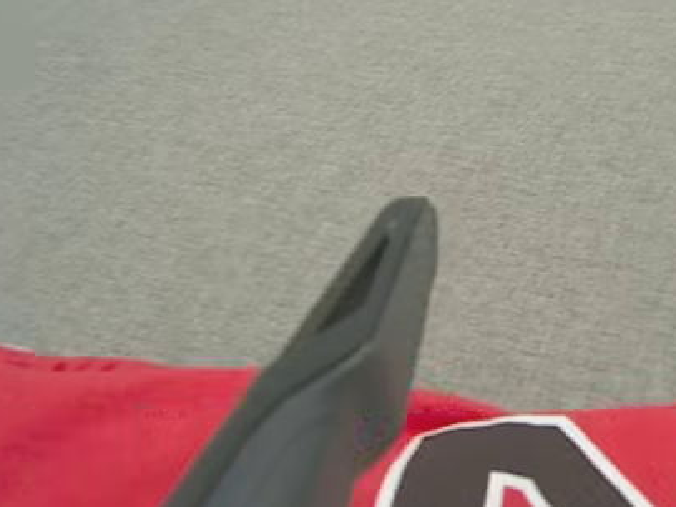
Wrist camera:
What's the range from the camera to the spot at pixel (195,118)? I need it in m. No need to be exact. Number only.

0.35

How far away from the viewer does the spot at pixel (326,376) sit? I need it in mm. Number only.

84

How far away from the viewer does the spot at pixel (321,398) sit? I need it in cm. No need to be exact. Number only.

8

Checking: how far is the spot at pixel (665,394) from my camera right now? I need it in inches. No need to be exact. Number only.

8

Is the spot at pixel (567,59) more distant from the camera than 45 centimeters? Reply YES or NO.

NO

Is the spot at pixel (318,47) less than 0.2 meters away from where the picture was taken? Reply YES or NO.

NO

